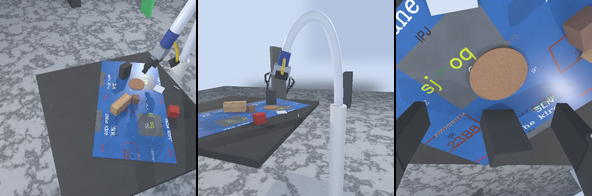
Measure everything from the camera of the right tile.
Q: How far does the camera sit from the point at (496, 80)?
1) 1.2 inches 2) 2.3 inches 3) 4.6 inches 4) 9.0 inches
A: 4
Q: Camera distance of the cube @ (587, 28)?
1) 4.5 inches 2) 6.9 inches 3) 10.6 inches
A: 2
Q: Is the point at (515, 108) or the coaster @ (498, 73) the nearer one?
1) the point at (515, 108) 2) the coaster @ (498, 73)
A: 2
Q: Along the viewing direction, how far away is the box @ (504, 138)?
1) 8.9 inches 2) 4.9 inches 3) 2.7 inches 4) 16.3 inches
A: 1
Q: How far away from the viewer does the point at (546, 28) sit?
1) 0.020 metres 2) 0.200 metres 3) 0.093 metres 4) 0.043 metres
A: 2
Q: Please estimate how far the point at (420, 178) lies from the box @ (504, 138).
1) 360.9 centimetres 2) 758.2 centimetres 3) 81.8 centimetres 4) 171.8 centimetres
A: 4
